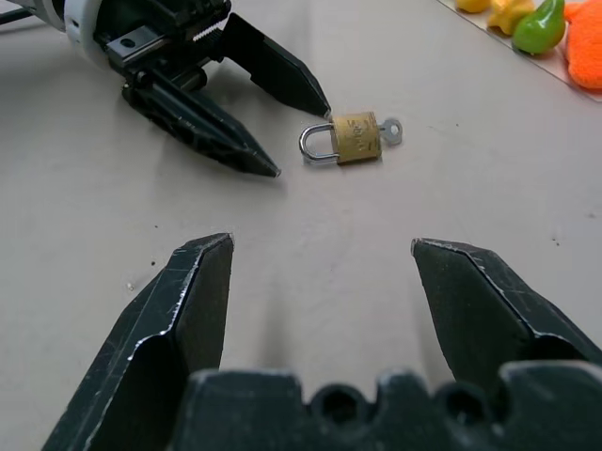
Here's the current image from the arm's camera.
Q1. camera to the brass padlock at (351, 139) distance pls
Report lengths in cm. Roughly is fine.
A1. 19cm.

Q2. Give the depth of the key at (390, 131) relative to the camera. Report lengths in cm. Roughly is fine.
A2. 21cm.

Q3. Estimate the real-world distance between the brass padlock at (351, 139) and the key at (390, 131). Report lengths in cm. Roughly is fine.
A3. 3cm.

